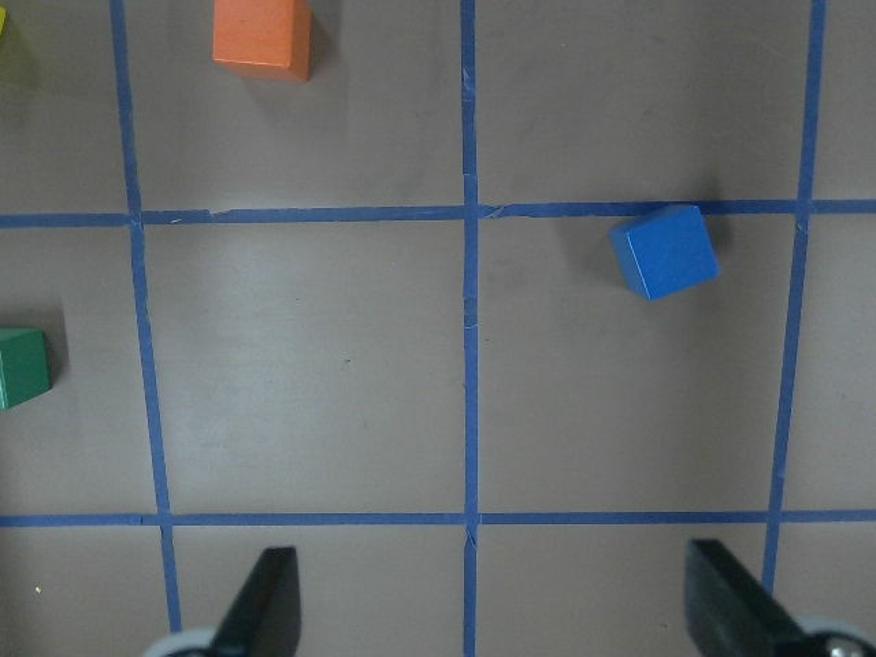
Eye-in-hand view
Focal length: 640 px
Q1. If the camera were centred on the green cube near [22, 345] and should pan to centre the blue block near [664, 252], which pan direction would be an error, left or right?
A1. left

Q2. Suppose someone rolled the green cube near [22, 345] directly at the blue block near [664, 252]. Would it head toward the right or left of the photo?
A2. right

